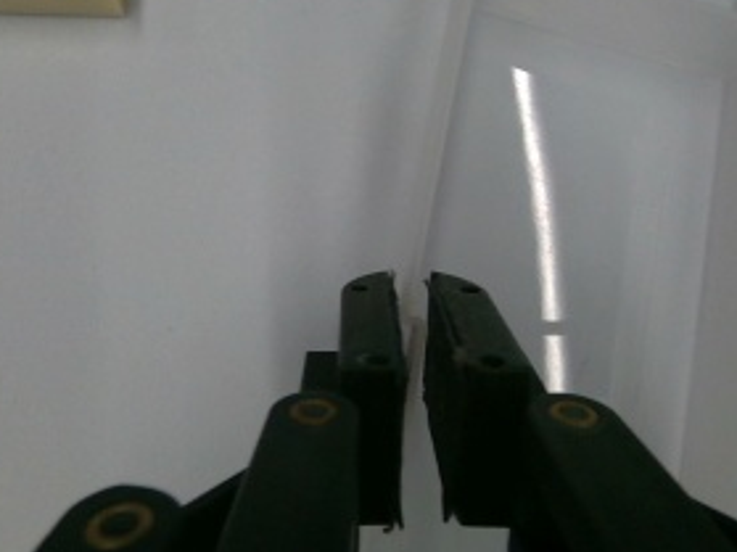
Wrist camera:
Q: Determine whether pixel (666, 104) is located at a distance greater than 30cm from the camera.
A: No
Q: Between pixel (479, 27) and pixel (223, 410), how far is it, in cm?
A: About 10.0cm, straight-line.
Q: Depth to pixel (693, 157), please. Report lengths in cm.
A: Roughly 13.4cm from the viewpoint.
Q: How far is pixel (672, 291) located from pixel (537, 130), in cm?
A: It comes to 4.7cm.
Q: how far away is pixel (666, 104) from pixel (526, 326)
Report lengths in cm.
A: Best guess: 6.3cm.
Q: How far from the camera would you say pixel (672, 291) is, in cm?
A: Maybe 12.9cm.
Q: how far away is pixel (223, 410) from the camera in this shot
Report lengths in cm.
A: It's about 11.2cm away.
